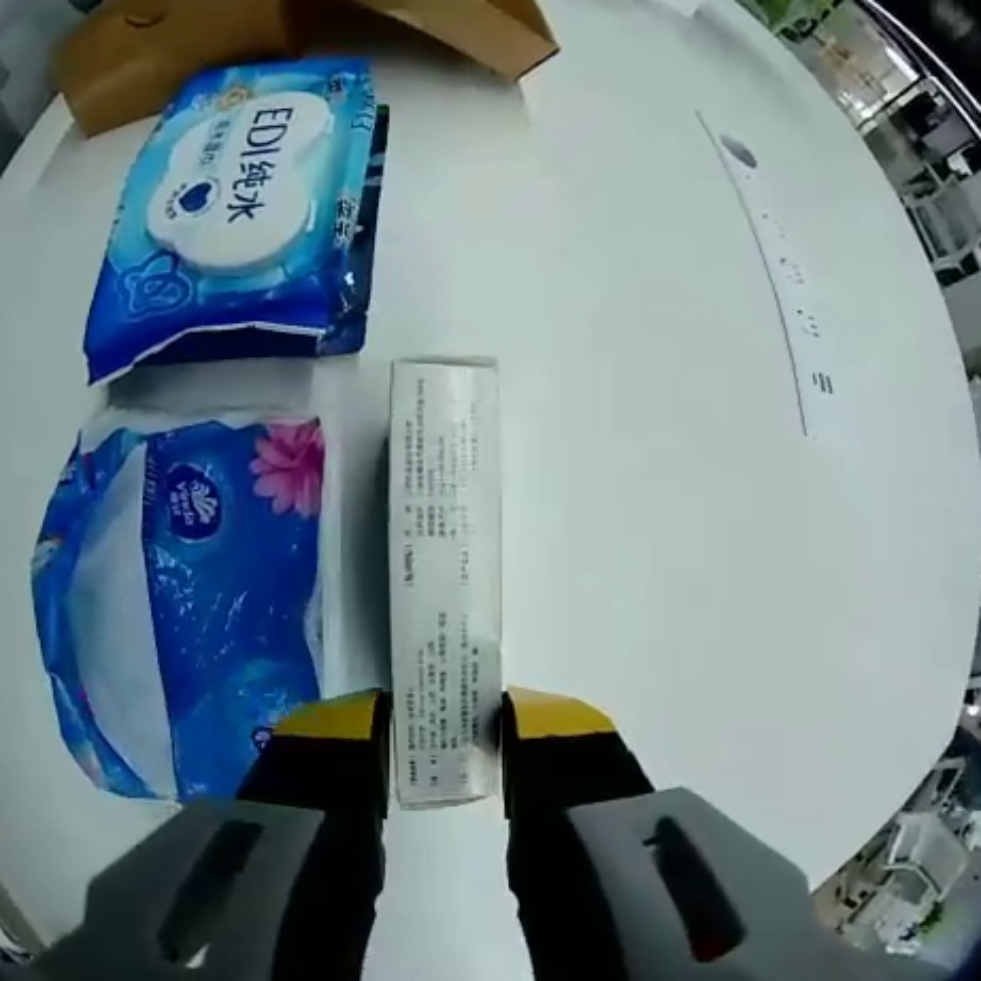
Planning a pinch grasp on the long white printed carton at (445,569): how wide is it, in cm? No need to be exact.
3 cm
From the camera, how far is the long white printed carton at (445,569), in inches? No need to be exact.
4 in
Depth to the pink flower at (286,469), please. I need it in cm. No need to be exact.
13 cm
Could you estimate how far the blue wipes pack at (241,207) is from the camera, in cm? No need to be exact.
13 cm
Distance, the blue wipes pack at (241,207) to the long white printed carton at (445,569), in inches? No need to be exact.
6 in
